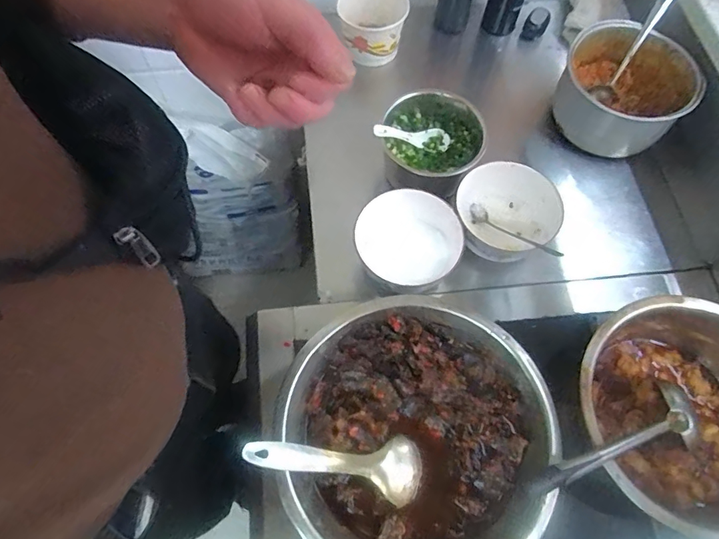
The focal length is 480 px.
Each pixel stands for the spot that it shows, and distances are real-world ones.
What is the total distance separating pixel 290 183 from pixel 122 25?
0.94m

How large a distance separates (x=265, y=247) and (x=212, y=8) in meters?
1.14

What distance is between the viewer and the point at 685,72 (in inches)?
30.09

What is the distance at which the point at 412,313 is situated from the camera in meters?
0.59

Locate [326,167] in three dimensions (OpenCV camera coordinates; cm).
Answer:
(-6.4, -20.0, 94.5)

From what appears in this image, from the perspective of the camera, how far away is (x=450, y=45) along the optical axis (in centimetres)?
94.5

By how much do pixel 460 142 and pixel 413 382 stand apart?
38.5 cm

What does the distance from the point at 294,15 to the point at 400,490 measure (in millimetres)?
458

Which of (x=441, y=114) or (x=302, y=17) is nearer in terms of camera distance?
(x=302, y=17)

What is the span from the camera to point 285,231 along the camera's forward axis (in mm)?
1400

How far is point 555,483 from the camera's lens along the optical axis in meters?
0.43

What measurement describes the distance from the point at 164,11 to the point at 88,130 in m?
0.09

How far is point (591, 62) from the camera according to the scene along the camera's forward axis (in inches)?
32.00

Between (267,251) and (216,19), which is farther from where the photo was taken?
(267,251)

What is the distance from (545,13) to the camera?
91.0 centimetres

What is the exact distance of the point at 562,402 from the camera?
60.4cm

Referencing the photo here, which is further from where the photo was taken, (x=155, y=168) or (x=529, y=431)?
(x=529, y=431)

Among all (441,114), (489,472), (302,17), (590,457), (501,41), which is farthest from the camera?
(501,41)

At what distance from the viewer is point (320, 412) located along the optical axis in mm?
549

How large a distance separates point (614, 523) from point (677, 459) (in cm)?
10.6

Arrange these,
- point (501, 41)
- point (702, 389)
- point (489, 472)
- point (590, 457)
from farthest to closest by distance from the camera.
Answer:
point (501, 41) > point (702, 389) > point (489, 472) > point (590, 457)

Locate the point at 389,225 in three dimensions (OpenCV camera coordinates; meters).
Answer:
(0.045, -0.064, 0.706)

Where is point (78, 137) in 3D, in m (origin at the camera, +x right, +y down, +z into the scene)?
(-0.186, -0.087, 0.321)
